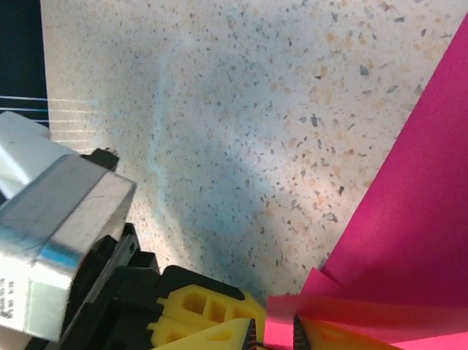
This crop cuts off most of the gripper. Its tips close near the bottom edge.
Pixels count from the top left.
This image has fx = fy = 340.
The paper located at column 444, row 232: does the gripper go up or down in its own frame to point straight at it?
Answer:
For pointing at the paper located at column 444, row 232, the required vertical shift in the gripper frame is up.
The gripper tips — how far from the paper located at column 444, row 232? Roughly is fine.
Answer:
From the end effector fingertips to the paper located at column 444, row 232 it is 6 centimetres.
